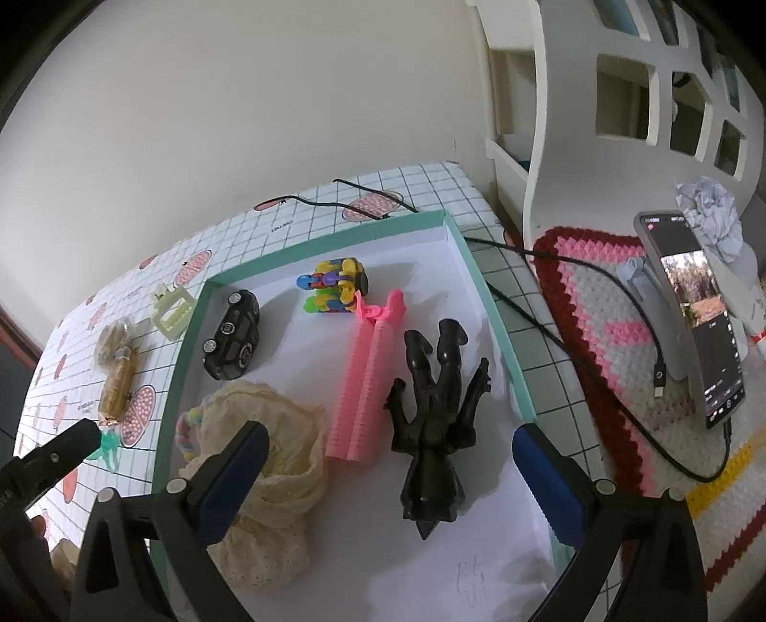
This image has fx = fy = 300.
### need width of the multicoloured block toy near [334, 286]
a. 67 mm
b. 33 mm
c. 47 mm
c

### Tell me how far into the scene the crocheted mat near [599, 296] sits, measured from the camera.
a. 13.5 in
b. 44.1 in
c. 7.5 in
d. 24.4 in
c

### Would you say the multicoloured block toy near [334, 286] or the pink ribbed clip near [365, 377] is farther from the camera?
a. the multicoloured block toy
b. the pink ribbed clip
a

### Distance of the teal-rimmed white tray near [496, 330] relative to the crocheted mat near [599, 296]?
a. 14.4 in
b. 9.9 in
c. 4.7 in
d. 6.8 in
c

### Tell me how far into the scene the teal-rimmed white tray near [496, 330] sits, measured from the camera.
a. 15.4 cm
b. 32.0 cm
a

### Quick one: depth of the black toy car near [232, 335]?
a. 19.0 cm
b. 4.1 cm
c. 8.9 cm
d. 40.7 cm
a

